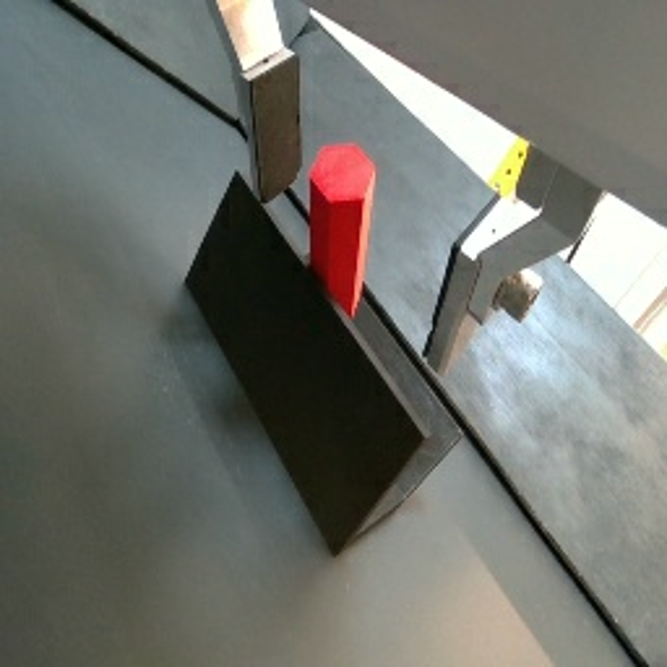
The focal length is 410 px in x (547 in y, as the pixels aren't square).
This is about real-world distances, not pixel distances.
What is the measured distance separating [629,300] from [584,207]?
484 millimetres

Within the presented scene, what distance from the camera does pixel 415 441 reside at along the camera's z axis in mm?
133

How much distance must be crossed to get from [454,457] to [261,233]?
202 mm

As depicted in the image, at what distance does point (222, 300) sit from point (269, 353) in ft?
0.107

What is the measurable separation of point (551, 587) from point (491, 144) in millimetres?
512

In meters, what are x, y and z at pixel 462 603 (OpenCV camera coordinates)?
(0.062, 0.091, 0.184)

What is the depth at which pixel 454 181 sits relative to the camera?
1.556 ft

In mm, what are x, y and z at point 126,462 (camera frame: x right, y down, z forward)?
(-56, 27, 114)

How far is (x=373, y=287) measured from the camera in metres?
0.407

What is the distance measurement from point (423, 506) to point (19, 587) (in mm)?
180

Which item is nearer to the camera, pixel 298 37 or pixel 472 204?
pixel 472 204

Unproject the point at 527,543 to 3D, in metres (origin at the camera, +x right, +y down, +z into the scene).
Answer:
(0.145, 0.112, 0.291)

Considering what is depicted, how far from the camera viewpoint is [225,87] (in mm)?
478

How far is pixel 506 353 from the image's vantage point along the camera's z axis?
37.9 cm

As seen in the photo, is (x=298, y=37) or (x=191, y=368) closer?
(x=191, y=368)

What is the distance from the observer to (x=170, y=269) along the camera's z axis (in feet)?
0.639

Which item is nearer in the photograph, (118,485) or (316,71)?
(118,485)

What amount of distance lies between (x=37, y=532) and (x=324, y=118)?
493mm

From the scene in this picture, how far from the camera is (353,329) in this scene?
0.493 feet

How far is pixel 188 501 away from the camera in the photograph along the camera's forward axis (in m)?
0.120

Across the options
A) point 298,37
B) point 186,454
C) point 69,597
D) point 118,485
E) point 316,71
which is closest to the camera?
point 69,597

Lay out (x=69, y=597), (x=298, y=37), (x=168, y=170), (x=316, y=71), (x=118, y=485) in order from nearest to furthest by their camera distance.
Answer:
1. (x=69, y=597)
2. (x=118, y=485)
3. (x=168, y=170)
4. (x=316, y=71)
5. (x=298, y=37)

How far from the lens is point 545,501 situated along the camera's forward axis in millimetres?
324
